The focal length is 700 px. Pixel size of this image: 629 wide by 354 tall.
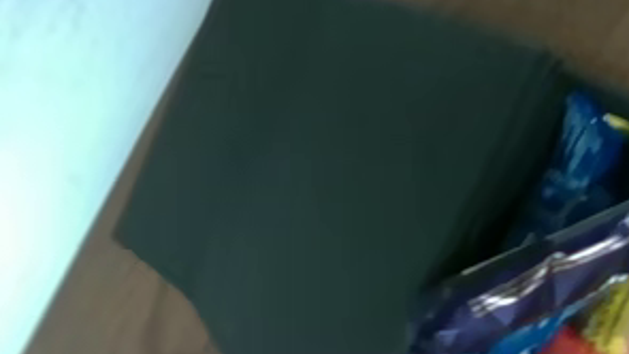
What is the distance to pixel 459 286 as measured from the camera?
0.231 metres

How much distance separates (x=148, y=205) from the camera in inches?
17.74

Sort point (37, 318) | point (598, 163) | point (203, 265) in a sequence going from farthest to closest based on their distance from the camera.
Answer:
1. point (37, 318)
2. point (203, 265)
3. point (598, 163)

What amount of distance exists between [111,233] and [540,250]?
31.9 cm

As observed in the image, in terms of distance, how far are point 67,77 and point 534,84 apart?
0.924 ft

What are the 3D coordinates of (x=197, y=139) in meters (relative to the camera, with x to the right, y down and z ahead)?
(-0.068, -0.022, 0.434)

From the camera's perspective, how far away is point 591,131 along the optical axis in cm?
25.7

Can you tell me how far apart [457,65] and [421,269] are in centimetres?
8.5

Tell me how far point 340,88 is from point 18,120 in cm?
19.1

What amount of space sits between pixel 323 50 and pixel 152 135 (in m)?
0.146

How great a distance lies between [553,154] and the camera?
10.26 inches

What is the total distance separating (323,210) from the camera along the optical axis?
0.332 m

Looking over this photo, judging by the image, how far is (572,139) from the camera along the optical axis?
0.837 ft

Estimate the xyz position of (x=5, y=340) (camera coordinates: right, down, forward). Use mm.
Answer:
(-210, 114, 502)

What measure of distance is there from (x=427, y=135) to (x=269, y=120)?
138 mm

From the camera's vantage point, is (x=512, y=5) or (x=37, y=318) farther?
(x=37, y=318)

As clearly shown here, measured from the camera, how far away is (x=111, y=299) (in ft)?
1.523

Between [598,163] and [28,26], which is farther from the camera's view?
[28,26]

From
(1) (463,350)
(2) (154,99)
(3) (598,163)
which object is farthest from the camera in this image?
(2) (154,99)

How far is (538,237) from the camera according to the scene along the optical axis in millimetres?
251

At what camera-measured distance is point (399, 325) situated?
265 mm

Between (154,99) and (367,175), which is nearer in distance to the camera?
(367,175)

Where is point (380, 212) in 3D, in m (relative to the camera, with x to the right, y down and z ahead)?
(0.029, 0.015, 0.295)
